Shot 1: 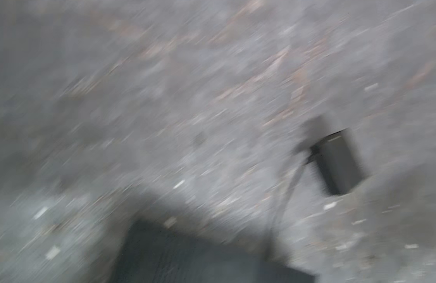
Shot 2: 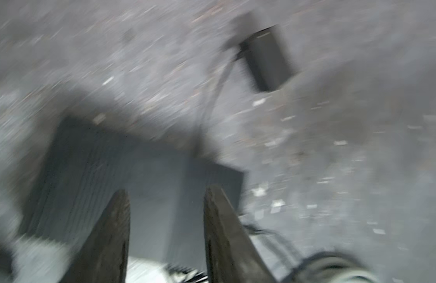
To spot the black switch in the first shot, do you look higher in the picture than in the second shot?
no
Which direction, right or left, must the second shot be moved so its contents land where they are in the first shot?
right
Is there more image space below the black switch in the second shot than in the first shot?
yes
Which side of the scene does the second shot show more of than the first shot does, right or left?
right
